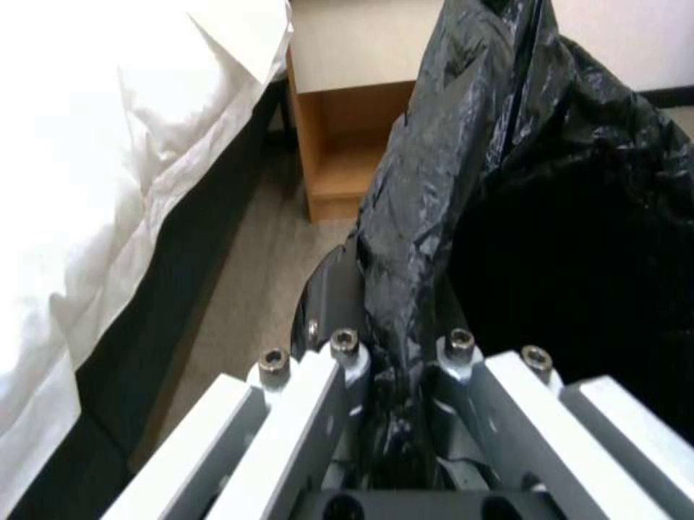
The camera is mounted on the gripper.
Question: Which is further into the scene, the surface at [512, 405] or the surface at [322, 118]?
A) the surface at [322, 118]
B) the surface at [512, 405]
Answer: A

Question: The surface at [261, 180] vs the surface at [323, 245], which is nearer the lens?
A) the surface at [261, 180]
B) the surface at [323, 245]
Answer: B

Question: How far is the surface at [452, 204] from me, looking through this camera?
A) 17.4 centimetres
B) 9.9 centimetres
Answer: B

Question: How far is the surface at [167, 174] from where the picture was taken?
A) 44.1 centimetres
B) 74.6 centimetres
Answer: A

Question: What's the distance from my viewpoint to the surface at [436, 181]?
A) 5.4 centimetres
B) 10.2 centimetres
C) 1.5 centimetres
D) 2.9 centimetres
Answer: B

